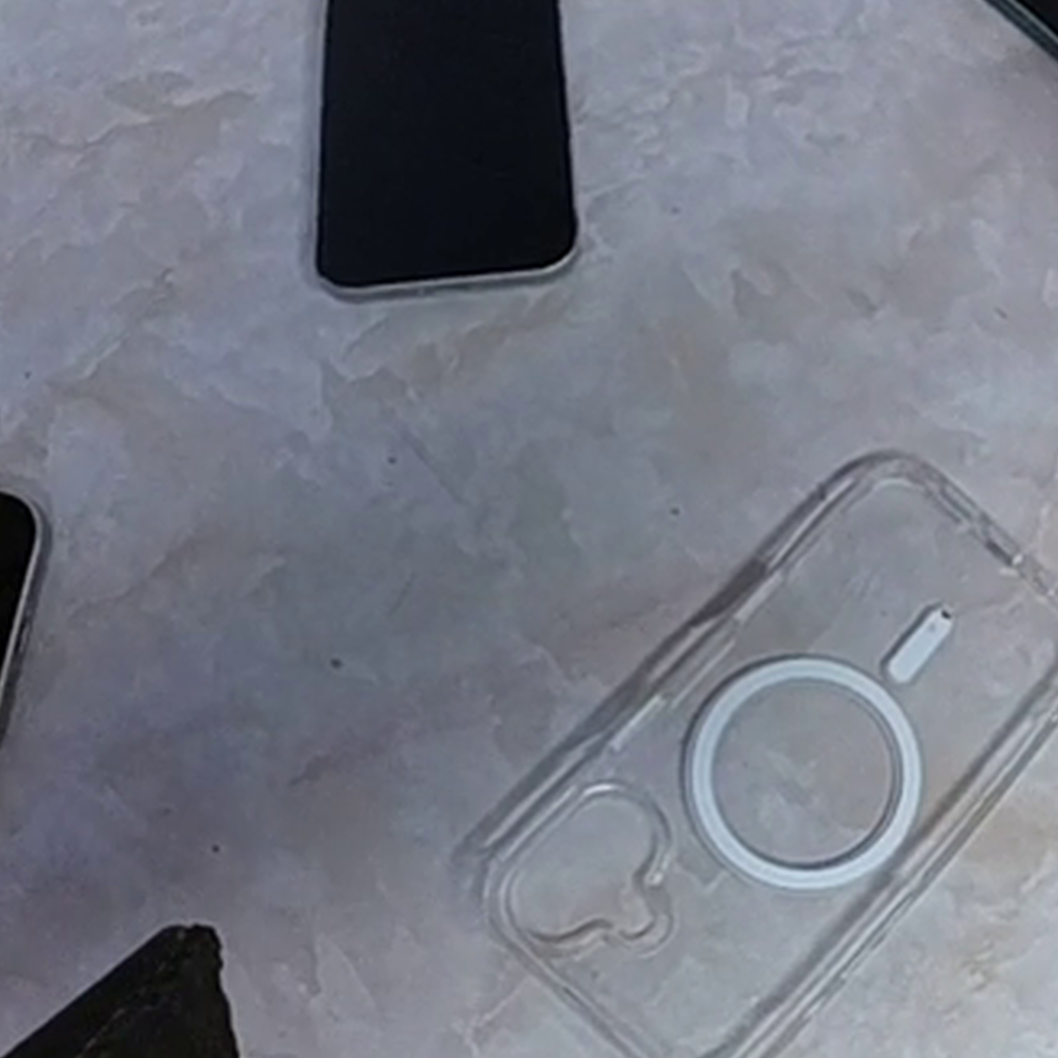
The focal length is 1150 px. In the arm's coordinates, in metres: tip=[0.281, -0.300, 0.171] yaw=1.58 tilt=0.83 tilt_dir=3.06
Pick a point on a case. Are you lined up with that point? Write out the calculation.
Case: at (713, 849)
Where the gripper would land, going straight down: (641, 912)
Offset right in the image: about 0.017 m
Offset up in the image: about 0.015 m
Image right, in the arm's axes = (cos(yaw), sin(yaw)) = (cos(1.58), sin(1.58)) = (-0.009, 1.000)
Image up, in the arm's axes = (-sin(yaw), cos(yaw)) = (-1.000, -0.009)
Move = offset right * image right + offset up * image up = 0.017 * (-0.009, 1.000) + 0.015 * (-1.000, -0.009) = (-0.015, 0.017) m
New position = tip + move = (0.281, -0.300) + (-0.015, 0.017) = (0.266, -0.283) m
Length of the move = sqrt((-0.015)^2 + 0.017^2) = 0.023 m
Lined up (within 0.02 m)? 0.023 >= 0.02, so no
